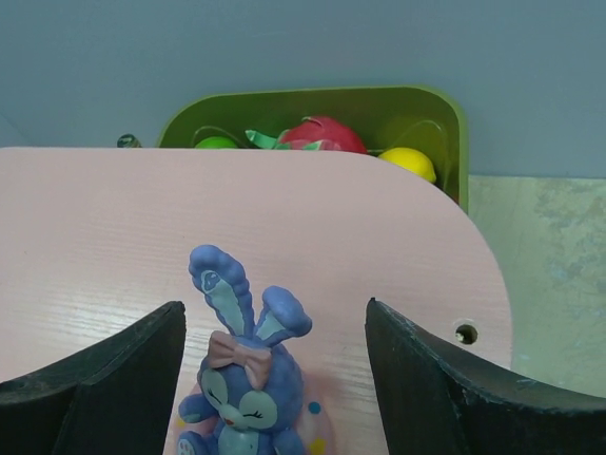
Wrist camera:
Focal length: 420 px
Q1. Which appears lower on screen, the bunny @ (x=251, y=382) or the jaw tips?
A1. In the frame, the bunny @ (x=251, y=382) appears lower than the jaw tips.

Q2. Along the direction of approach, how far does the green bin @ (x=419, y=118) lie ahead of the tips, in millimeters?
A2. The approach-axis offset between the TCP and the green bin @ (x=419, y=118) is 381 millimeters.

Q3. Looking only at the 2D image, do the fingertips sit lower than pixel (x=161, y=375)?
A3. No.

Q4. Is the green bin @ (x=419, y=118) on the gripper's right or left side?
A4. Aligning the TCP with the green bin @ (x=419, y=118) requires a shift to the right.

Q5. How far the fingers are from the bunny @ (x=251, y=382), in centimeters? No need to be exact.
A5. The separation between the fingertips and the bunny @ (x=251, y=382) measures 3 centimeters.

